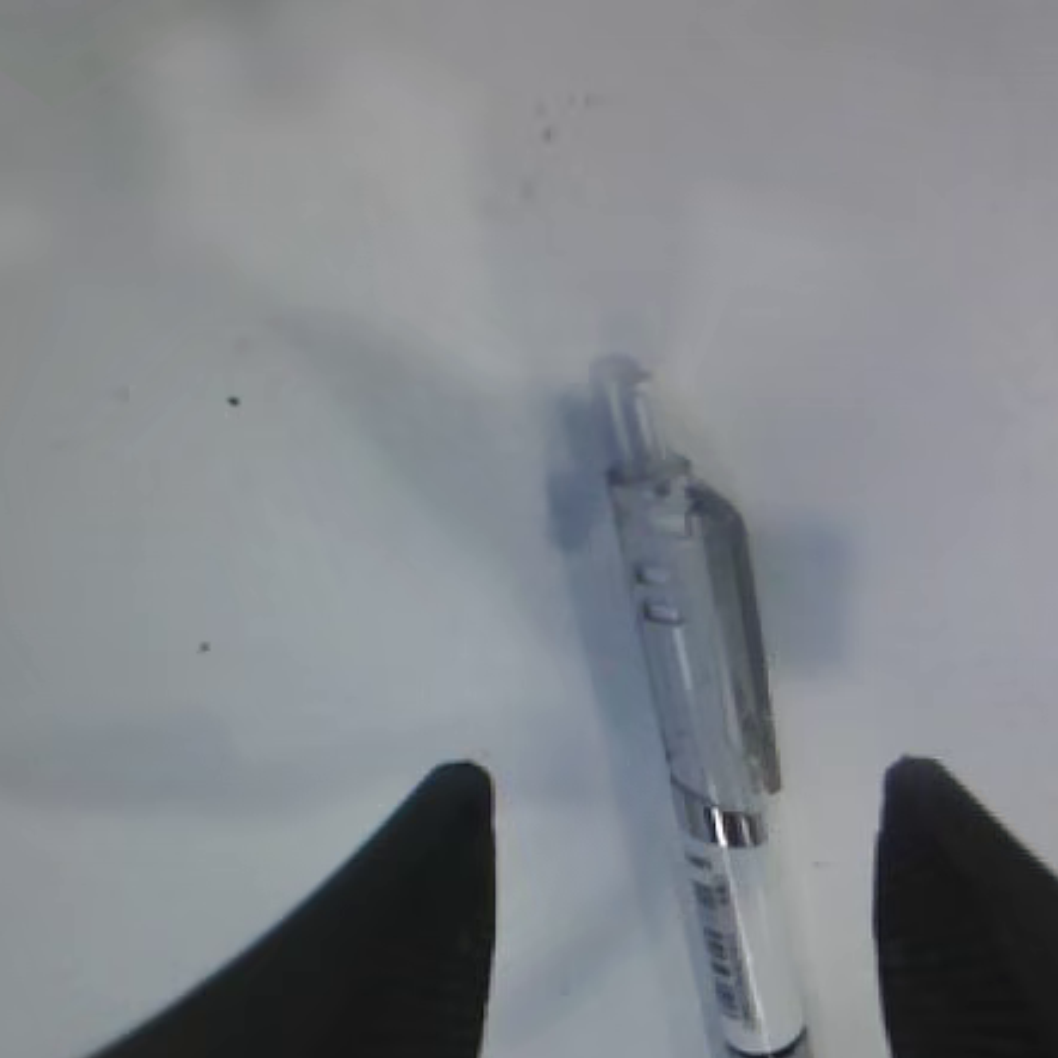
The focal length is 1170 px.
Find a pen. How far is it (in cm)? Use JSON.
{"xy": [683, 539], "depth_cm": 14.3}
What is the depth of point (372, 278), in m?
0.14
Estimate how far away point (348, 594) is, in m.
0.15
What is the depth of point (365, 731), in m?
0.16
